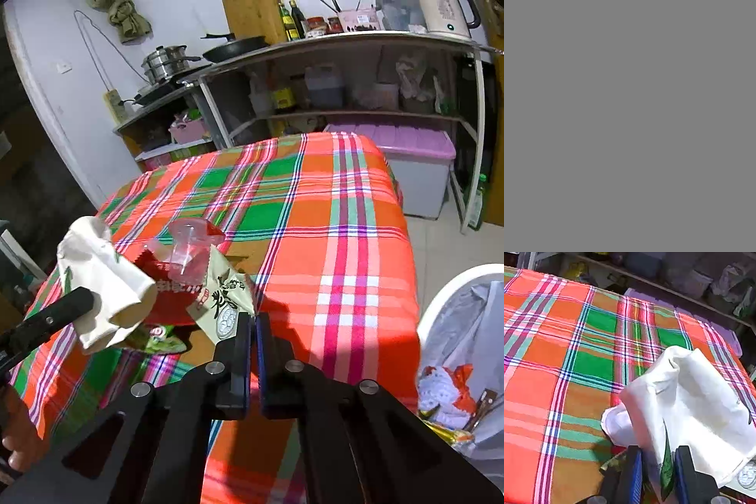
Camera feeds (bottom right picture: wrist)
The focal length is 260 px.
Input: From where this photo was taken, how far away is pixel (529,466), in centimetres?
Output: Its depth is about 15.8 centimetres.
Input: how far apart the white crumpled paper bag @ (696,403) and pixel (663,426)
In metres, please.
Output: approx 0.029 metres
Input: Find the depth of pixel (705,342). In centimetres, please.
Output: Approximately 41.3 centimetres.
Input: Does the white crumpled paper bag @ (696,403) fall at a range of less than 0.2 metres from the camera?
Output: Yes
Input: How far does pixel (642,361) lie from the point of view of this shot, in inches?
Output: 12.2 inches or so.
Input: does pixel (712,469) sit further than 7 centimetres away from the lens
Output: Yes
